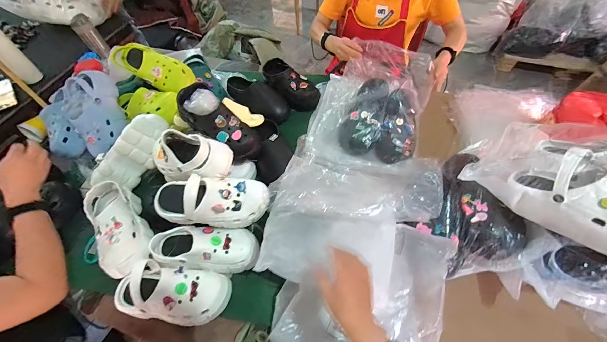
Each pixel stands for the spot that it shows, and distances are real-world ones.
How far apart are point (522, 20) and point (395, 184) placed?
187.0 cm

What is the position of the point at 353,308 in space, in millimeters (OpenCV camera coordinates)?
(75, 205, 405)

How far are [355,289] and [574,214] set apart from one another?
40.9 cm

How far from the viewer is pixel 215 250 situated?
23.65 inches

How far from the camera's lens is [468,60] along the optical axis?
192.7 cm

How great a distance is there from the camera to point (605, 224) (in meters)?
0.446

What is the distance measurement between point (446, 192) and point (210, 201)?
1.731 feet

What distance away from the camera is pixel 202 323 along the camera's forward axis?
0.572 meters

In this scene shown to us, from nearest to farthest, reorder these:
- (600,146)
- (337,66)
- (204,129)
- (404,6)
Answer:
(600,146), (204,129), (404,6), (337,66)

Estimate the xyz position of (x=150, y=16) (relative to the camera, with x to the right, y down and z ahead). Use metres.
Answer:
(-0.883, -0.893, 1.569)

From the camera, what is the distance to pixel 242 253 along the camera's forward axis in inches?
24.15

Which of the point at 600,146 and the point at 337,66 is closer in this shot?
the point at 600,146

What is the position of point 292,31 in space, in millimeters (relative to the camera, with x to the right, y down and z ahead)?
(-89, -1120, 2182)

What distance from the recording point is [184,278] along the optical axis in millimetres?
568

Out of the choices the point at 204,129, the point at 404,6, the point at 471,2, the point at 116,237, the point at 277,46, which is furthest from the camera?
the point at 471,2

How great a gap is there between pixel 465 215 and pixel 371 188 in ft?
0.692

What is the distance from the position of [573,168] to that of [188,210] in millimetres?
710

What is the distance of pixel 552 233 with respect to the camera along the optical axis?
1.734 ft

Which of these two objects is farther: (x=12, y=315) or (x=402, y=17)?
(x=402, y=17)

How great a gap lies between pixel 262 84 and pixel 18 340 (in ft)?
2.810

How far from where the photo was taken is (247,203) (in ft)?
1.973

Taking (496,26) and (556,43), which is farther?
(496,26)

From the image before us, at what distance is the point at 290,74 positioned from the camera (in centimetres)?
90.3
